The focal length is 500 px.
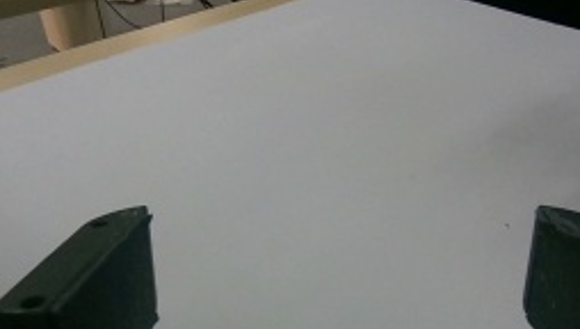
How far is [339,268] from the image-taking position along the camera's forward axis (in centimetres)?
25.8

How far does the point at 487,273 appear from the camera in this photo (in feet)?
0.842

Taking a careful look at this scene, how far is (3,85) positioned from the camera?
18.36 inches

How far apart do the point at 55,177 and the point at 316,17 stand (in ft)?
1.111

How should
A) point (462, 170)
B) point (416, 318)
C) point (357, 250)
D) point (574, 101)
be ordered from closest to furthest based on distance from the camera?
point (416, 318), point (357, 250), point (462, 170), point (574, 101)

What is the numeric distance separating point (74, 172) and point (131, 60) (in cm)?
16.9

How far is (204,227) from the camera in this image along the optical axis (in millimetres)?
284

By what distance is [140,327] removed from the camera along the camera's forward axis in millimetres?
87

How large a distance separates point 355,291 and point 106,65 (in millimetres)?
328

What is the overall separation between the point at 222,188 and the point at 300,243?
6.8 cm

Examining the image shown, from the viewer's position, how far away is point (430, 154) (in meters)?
0.346

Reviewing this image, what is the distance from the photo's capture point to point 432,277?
254 millimetres

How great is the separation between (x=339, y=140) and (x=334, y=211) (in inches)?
3.08

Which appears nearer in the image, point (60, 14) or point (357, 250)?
point (357, 250)

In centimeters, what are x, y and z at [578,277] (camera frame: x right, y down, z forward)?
(4.9, 1.9, 8.1)

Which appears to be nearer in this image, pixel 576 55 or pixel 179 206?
pixel 179 206

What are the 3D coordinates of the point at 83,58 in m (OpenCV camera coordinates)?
(-0.208, -0.106, 0.511)

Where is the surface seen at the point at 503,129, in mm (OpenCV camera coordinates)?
(162, -26, 373)

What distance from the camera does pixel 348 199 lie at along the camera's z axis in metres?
0.305

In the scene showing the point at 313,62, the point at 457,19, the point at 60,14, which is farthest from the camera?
the point at 60,14

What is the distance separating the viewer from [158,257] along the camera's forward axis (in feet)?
0.871

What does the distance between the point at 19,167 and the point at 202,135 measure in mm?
122

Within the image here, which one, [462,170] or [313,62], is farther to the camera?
[313,62]
